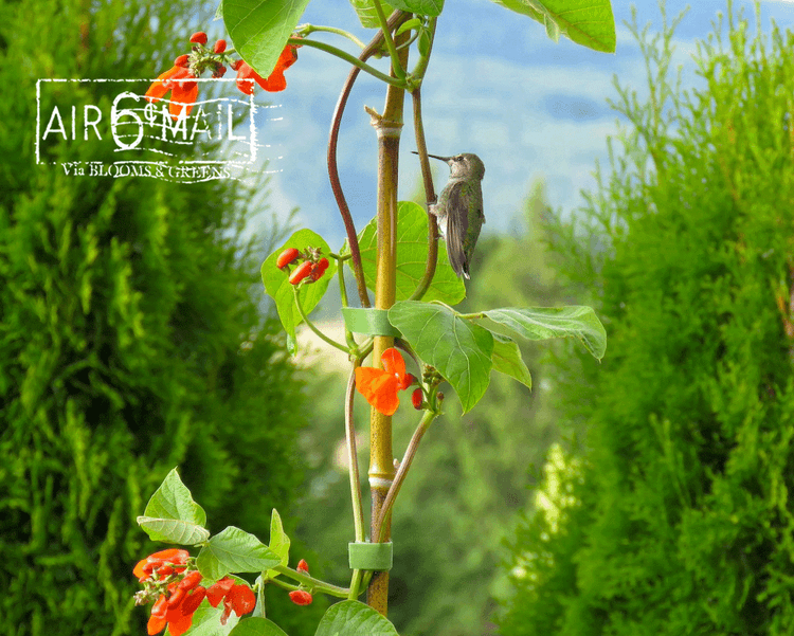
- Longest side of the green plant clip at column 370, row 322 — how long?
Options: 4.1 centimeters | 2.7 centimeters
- 4.1 centimeters
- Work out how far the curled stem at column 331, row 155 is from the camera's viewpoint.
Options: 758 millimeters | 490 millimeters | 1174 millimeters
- 758 millimeters
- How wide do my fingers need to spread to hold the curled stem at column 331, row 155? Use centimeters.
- 0.6 centimeters
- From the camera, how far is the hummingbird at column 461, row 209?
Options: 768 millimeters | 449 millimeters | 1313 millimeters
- 768 millimeters
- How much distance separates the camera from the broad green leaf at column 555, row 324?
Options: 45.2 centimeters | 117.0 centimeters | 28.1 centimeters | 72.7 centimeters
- 72.7 centimeters
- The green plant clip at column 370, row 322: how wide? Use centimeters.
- 1.7 centimeters
